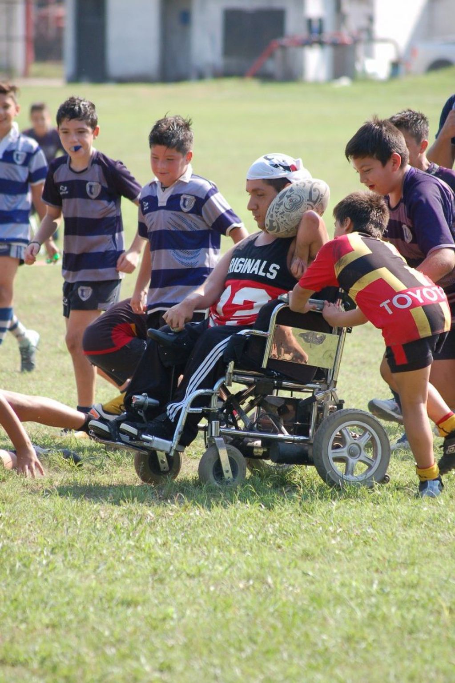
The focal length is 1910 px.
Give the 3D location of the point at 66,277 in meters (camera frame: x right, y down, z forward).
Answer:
(-1.08, -0.43, 12.73)

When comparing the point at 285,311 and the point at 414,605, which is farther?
the point at 285,311

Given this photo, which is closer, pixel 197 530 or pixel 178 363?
pixel 197 530

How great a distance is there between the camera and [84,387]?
12602 millimetres

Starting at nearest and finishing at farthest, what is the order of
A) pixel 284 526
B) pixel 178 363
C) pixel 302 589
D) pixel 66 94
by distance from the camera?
pixel 302 589 < pixel 284 526 < pixel 178 363 < pixel 66 94

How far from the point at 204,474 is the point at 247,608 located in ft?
8.92

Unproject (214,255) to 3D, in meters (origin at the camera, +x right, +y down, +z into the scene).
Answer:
(-0.08, -0.51, 11.37)

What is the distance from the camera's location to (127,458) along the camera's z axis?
1105cm

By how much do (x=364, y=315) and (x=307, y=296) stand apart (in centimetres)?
29

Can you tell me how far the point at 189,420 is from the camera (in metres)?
9.42

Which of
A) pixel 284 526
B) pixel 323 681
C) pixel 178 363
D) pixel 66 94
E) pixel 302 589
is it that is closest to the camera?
pixel 323 681

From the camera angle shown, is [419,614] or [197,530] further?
[197,530]

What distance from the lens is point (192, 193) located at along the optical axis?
11039mm

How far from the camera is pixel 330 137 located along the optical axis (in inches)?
2157

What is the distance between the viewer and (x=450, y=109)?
12031mm

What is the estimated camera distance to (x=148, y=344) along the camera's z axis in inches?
393

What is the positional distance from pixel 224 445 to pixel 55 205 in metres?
3.94

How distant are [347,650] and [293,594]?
0.85 m

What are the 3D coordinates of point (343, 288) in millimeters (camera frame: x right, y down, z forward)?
(561, -255, 9234)

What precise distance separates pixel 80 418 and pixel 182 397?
128cm

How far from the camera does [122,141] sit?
173ft

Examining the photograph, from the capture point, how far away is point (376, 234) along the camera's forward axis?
9352 millimetres

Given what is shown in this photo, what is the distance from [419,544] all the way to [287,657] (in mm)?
1961
